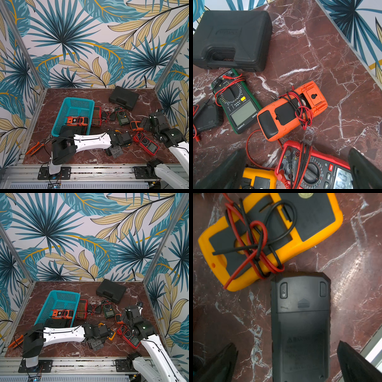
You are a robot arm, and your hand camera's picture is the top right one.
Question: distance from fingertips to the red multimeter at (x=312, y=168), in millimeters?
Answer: 159 mm

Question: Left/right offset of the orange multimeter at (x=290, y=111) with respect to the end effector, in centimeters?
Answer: left 1.3 cm

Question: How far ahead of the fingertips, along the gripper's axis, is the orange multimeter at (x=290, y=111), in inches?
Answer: 5.8 in

